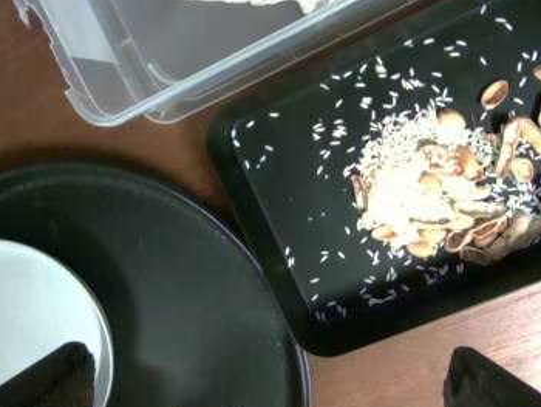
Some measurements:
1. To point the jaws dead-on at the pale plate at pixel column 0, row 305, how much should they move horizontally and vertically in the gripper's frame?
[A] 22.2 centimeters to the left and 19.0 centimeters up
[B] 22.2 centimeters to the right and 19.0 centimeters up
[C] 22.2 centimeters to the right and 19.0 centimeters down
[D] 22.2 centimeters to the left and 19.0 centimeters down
D
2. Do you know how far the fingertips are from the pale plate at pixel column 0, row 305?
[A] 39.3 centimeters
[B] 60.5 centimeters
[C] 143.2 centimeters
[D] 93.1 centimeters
A
